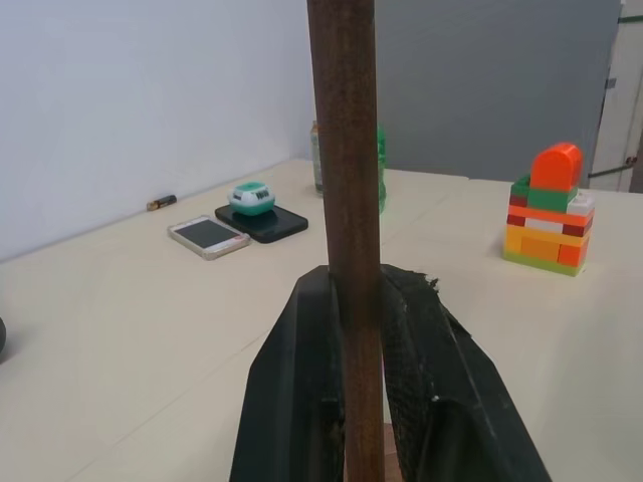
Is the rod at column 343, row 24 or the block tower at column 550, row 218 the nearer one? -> rod
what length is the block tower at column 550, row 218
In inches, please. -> 4.4
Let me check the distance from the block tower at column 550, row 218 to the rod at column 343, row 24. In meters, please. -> 0.339
